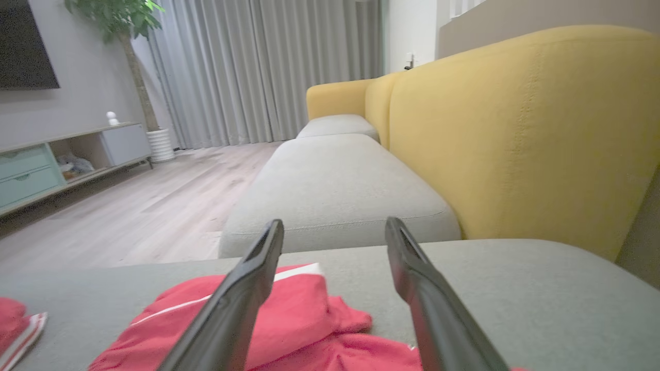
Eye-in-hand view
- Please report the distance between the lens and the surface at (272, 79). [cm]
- It's about 329.5 cm away.
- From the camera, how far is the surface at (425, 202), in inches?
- Roughly 23.2 in from the viewpoint.
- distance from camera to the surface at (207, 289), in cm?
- Approximately 22.7 cm.
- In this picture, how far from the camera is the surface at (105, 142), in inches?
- About 83.9 in.
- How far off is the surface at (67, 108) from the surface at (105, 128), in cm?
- Roughly 39.7 cm in a straight line.
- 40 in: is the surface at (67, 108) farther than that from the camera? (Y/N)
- Y.
